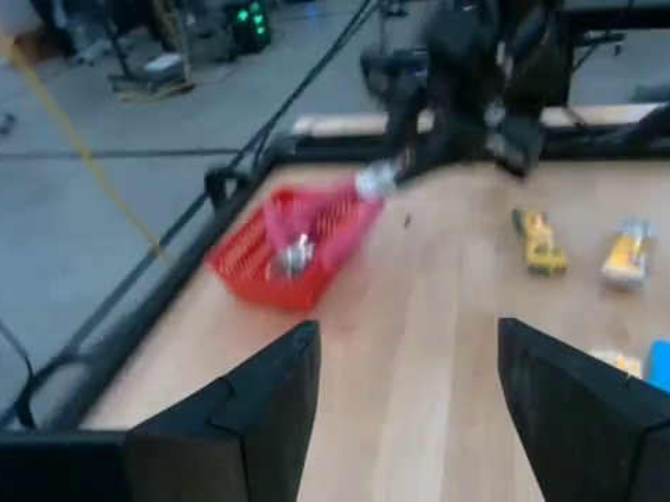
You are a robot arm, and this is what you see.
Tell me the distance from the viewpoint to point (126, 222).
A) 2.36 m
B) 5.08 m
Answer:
A) 2.36 m
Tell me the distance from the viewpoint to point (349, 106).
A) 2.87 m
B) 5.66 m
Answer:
A) 2.87 m
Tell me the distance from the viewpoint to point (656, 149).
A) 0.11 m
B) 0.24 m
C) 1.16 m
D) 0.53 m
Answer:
D) 0.53 m
